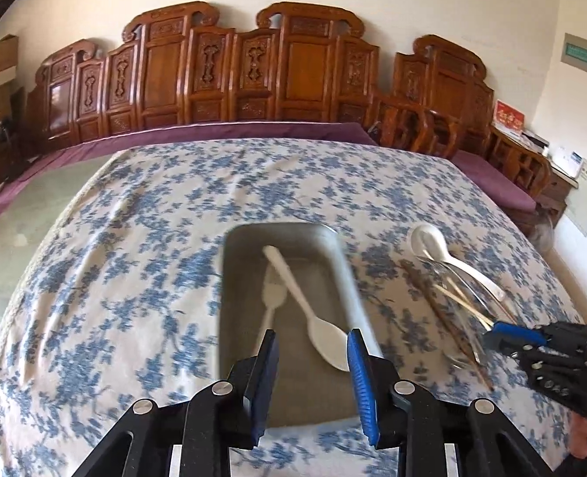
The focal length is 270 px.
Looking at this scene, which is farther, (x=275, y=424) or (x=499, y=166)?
(x=499, y=166)

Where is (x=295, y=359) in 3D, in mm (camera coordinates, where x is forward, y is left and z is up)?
(232, -1, -111)

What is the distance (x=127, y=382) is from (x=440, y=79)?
1713mm

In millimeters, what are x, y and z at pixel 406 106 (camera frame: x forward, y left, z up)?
(857, -405, 506)

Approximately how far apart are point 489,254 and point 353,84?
1.129 m

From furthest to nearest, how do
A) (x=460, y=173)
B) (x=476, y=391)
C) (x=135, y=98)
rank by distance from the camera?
(x=135, y=98), (x=460, y=173), (x=476, y=391)

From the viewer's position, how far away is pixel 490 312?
285 millimetres

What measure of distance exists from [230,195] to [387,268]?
275 millimetres

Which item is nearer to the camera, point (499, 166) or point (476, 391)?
point (476, 391)

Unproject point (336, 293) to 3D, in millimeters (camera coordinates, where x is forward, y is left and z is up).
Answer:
(292, -48, -61)

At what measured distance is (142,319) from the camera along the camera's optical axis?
0.813 feet

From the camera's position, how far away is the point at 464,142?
1.312 metres

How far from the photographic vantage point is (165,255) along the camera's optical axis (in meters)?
0.325

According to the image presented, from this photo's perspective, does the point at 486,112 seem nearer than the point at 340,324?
No

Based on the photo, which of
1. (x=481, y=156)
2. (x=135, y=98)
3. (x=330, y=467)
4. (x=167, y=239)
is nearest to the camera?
(x=330, y=467)

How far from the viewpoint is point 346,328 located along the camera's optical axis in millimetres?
259

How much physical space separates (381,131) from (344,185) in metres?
0.764

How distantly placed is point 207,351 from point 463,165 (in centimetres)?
122.0

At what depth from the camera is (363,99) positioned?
1.207 m

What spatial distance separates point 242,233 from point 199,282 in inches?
2.99

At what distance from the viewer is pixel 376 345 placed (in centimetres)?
19.0

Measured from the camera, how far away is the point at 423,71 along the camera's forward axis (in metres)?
1.140

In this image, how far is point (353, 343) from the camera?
0.106m
